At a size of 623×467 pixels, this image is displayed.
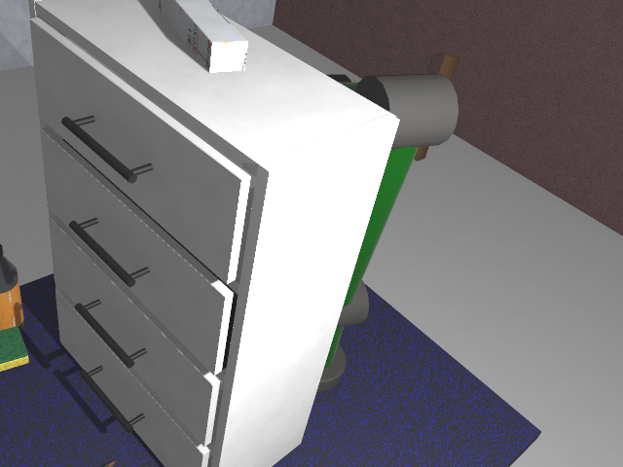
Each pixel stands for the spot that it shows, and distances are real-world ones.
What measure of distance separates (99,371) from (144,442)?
137 mm

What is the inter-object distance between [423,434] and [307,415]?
253mm

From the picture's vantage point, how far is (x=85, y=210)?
866 millimetres

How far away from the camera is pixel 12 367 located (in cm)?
110.5

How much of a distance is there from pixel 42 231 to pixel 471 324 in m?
1.900

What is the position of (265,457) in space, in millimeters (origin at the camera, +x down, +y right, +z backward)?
(357, -74, -1008)

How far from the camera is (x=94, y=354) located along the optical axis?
3.427ft

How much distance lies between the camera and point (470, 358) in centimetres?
260.7

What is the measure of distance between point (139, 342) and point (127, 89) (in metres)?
0.380

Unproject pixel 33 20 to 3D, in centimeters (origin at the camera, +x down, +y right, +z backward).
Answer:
(-26.1, -34.2, -77.3)

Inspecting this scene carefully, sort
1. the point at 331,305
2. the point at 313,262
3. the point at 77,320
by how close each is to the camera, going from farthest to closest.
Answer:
the point at 77,320 > the point at 331,305 > the point at 313,262

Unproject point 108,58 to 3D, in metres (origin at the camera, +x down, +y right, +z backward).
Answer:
(-0.195, -0.227, -0.704)

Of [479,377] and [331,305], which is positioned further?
[479,377]

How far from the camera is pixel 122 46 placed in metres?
0.725

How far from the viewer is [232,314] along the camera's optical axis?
2.383 ft

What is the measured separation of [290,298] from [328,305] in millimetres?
108

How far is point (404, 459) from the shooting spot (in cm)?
111.5

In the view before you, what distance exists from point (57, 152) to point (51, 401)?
0.461 metres

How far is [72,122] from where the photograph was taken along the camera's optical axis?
730 millimetres

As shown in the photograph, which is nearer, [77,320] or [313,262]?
[313,262]

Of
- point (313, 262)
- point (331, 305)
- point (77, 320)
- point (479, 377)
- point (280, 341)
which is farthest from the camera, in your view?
point (479, 377)

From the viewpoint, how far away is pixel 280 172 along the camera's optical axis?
59.3cm

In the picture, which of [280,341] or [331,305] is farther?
[331,305]
